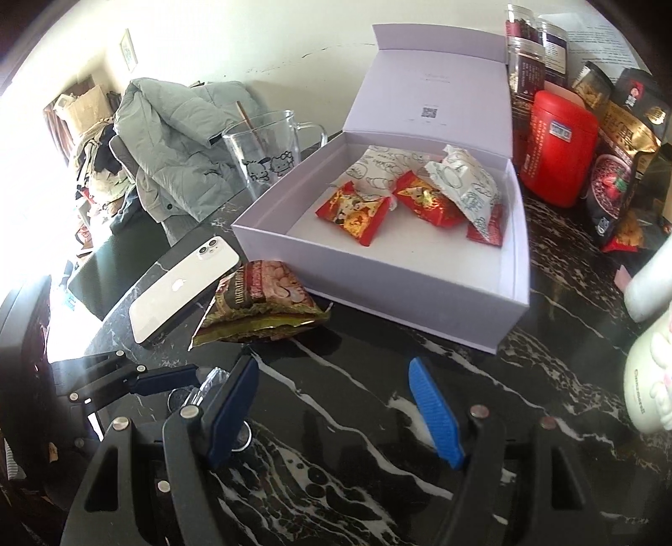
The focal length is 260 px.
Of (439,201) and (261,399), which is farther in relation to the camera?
(439,201)

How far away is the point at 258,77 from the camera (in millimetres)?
620

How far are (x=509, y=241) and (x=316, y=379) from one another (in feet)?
0.649

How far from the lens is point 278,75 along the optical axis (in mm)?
584

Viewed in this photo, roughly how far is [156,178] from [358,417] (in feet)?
2.519

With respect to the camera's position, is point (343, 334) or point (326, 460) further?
point (343, 334)

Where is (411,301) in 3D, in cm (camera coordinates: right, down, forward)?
(5.0, 0.7, 16.2)

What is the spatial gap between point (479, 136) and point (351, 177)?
170 mm

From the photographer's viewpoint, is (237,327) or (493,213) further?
(493,213)

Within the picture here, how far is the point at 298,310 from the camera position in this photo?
17.1cm

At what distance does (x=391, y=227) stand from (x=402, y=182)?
5.3cm

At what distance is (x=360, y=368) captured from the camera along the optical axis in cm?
17.1

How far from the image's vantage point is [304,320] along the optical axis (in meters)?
0.171

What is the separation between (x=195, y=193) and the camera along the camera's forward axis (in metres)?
0.617

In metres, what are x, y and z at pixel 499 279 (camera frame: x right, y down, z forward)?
(0.144, -0.010, 0.191)

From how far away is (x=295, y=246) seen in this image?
17.5 cm

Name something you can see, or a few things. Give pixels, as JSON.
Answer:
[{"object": "white cartoon bottle", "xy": [646, 379]}, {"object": "red canister", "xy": [558, 147]}, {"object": "stand", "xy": [209, 384]}]

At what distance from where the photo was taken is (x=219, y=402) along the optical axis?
7.9 cm
